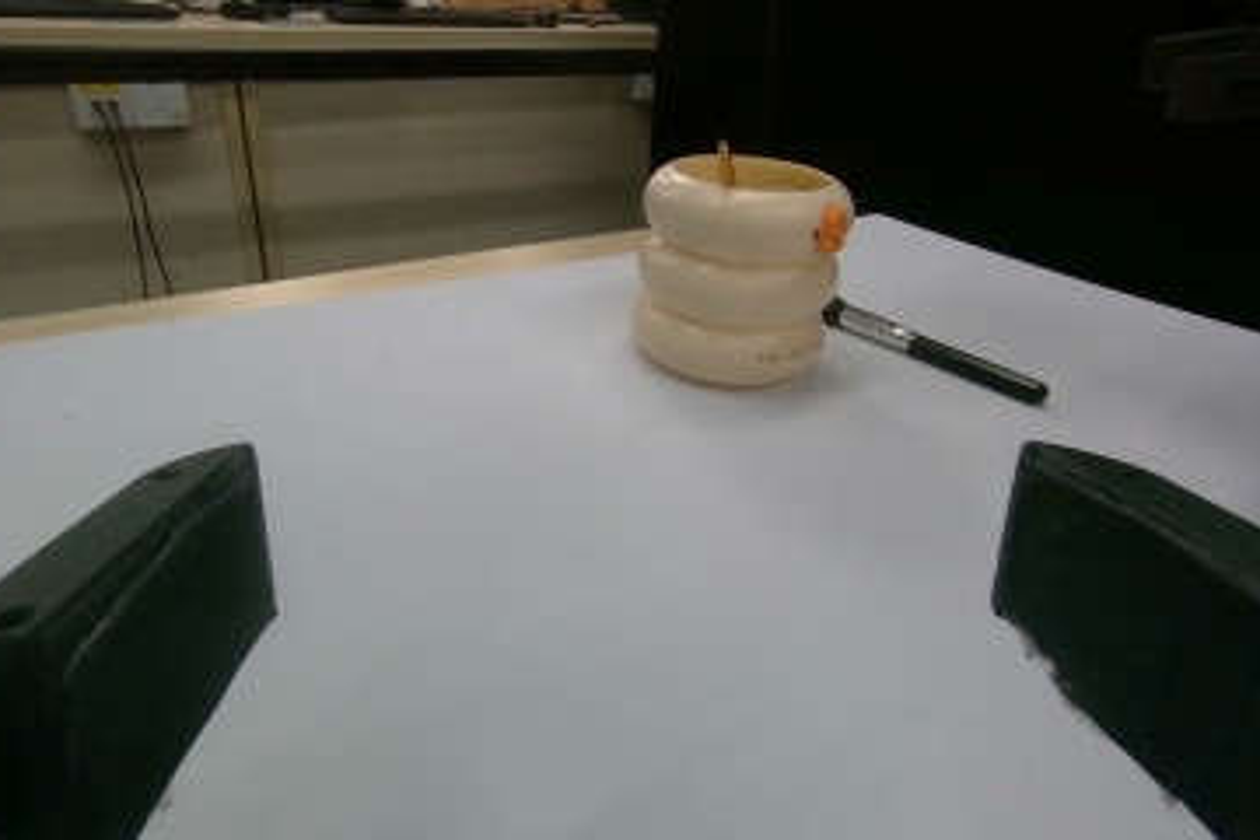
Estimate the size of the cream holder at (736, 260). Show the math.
True span ≈ 9.5 cm
Opposite edges: (638, 260), (833, 281)
Apparent span = sqrt((833 - 638)^2 + (281 - 260)^2) = 196 px
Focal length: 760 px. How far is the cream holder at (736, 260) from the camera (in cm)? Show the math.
Distance = focal length * true span / apparent span = 760 * 9.5 / 196 = 36.8 cm
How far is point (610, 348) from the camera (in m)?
0.424
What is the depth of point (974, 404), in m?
0.389
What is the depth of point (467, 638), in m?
0.236
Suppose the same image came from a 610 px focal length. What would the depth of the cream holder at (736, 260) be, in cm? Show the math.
Distance = focal length * true span / apparent span = 610 * 9.5 / 196 = 29.6 cm
